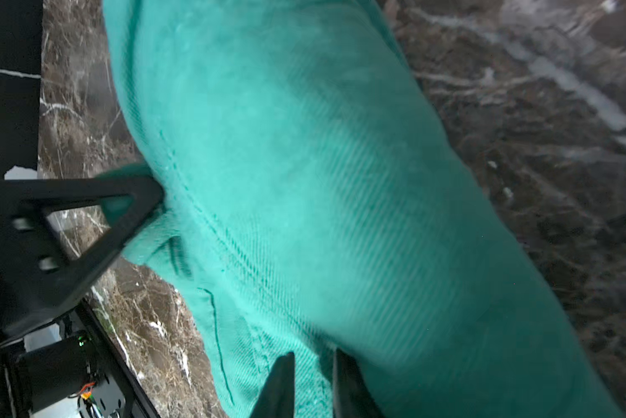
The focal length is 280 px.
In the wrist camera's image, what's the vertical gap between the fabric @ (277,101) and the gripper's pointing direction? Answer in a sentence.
You need 76 millimetres up.
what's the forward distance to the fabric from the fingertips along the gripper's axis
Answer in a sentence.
The fabric is 19 millimetres ahead.
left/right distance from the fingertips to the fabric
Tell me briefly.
10 millimetres to the left.
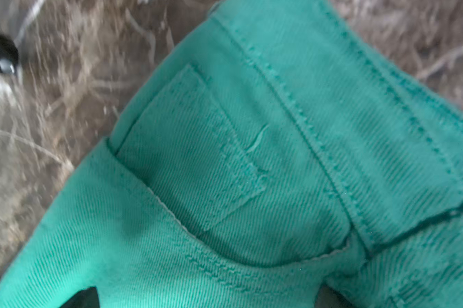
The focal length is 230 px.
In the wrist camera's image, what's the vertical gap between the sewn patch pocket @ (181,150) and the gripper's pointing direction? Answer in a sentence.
You need 45 millimetres up.
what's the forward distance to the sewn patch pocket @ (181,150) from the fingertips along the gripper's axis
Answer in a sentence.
The sewn patch pocket @ (181,150) is 37 millimetres ahead.
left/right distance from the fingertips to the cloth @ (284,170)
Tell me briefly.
32 millimetres to the right.
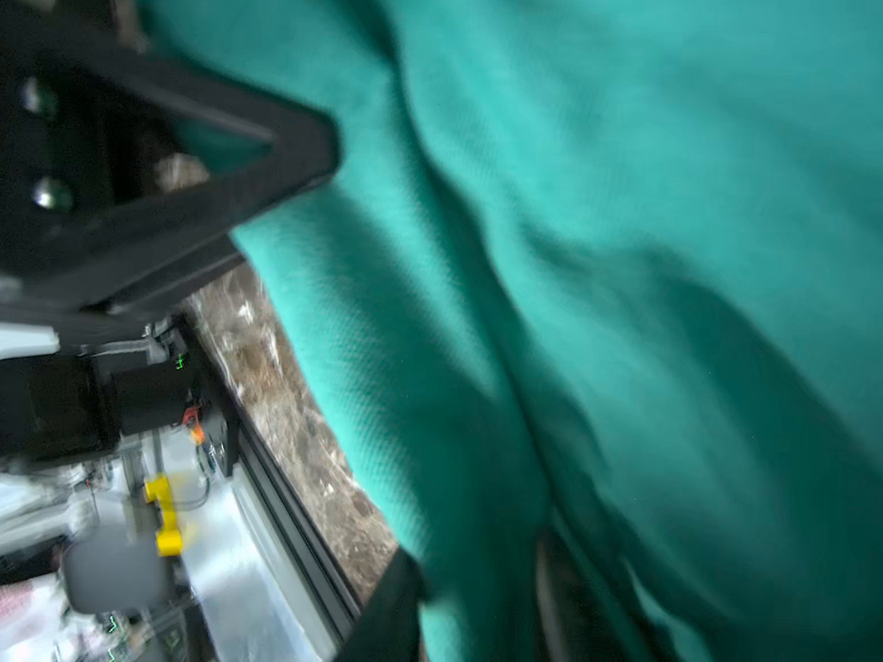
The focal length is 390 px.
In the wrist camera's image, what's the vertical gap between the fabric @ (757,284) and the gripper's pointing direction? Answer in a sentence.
You need 66 millimetres up.
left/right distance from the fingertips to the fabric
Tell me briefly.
45 millimetres to the right.
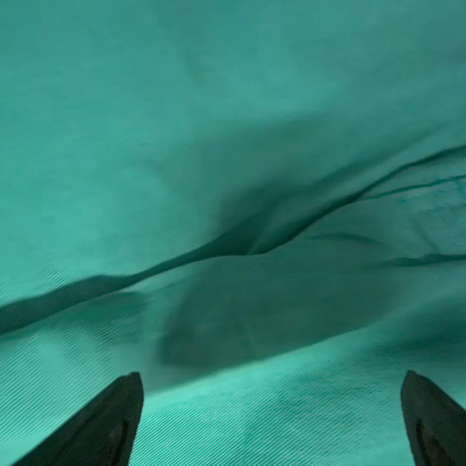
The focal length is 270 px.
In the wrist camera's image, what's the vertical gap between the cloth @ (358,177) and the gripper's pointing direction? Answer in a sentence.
You need 52 millimetres up.
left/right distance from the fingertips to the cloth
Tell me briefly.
42 millimetres to the right.
